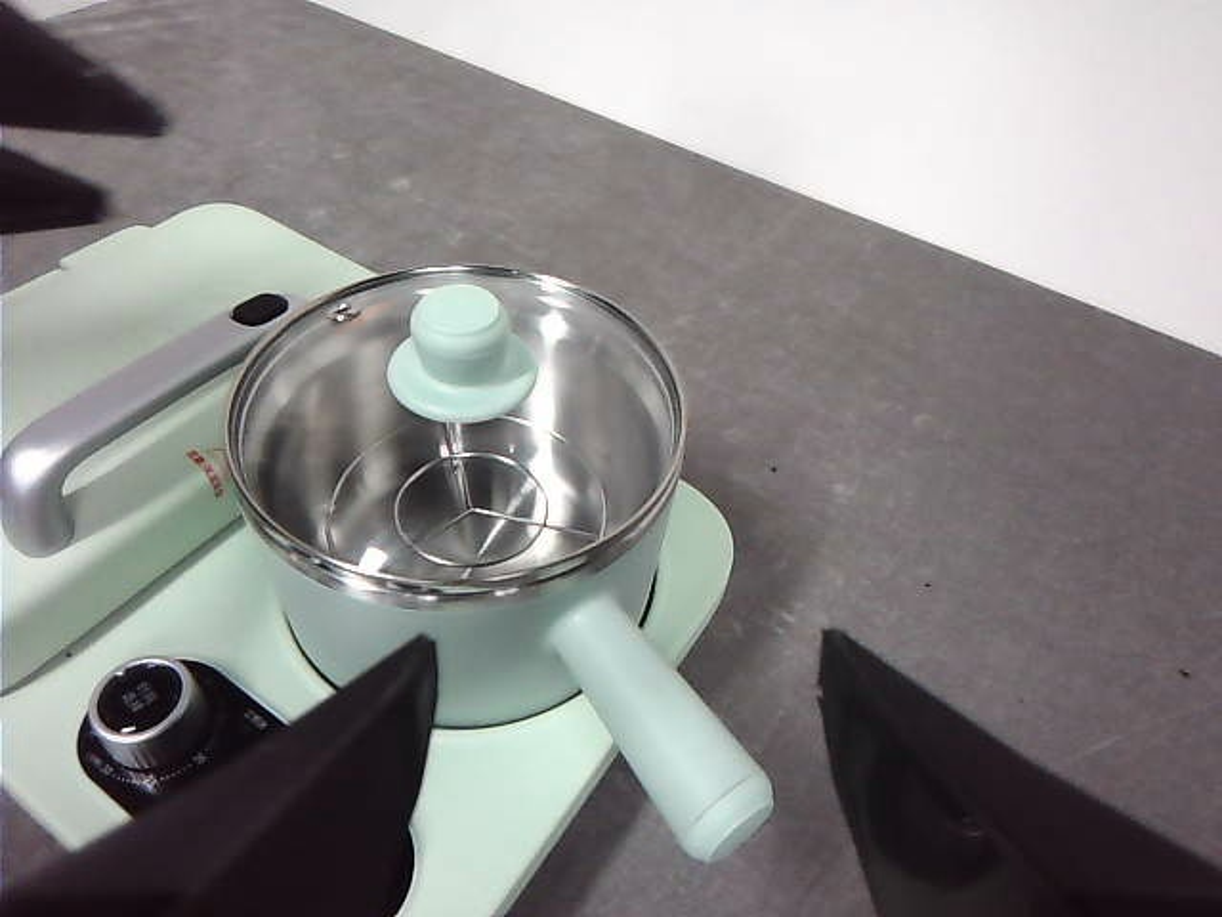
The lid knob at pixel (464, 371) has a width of 4.2 cm.
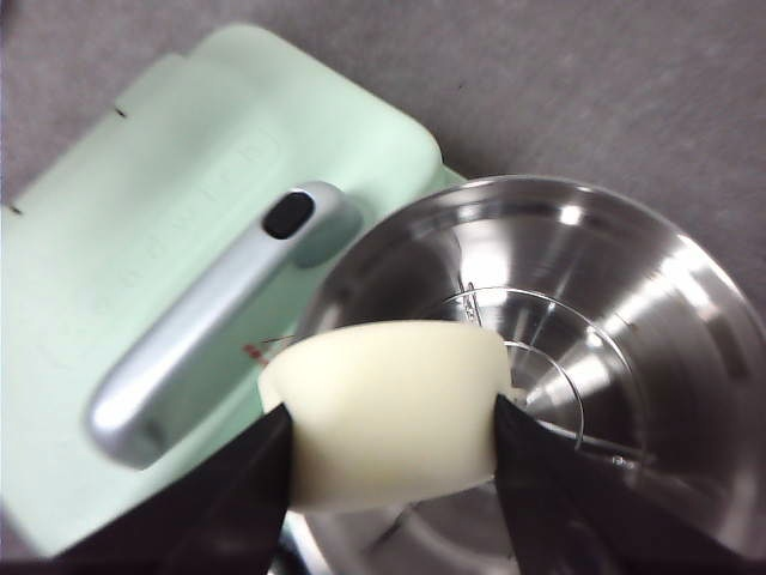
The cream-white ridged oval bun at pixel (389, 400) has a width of 4.9 cm.
